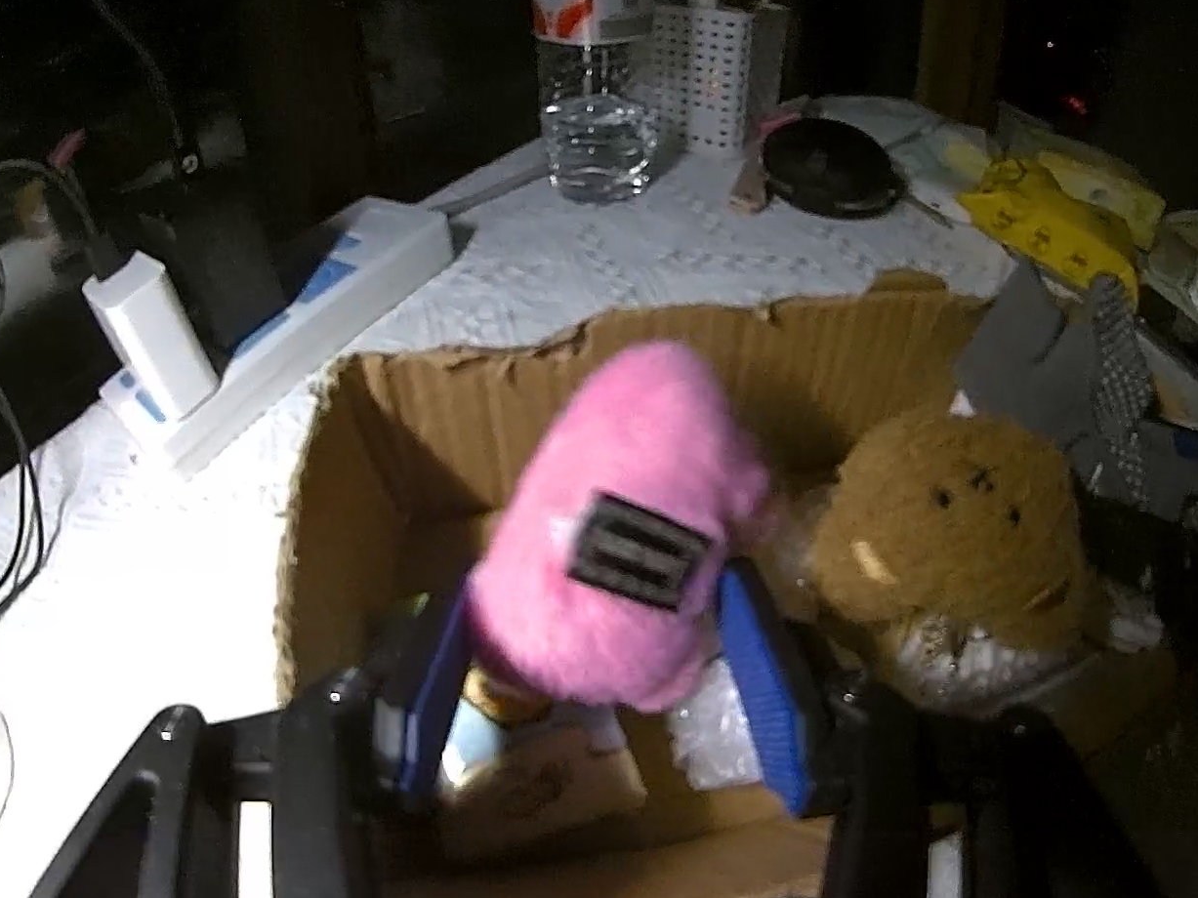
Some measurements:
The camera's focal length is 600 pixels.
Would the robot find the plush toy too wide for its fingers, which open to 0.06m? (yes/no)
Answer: No.
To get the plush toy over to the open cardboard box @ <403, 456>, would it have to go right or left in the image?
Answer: left
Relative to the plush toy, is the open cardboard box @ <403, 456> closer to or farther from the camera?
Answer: farther
